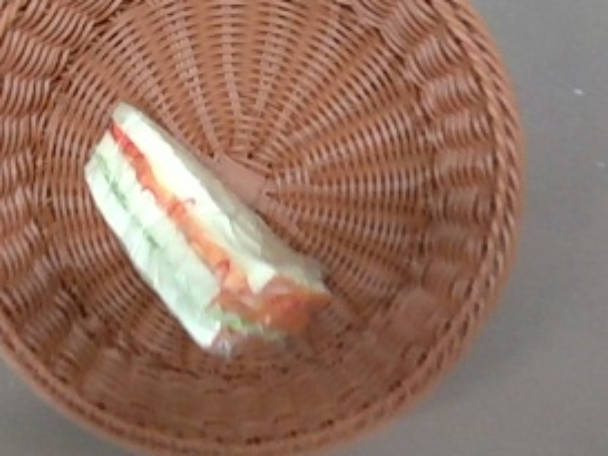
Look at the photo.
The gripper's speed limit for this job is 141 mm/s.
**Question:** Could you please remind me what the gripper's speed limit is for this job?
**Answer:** 141 mm/s.

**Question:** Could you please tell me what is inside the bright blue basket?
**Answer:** The basket is actually brown rather than blue, and it holds a wrapped sandwich.

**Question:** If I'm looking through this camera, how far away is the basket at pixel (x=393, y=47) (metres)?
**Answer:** Roughly 0.473 m.

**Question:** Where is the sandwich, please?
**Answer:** In the basket.

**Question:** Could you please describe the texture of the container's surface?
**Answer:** It has a woven, wicker-like texture with strands radiating from the centre.

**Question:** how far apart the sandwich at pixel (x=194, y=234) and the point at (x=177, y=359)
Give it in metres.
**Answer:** Roughly 0.126 m.

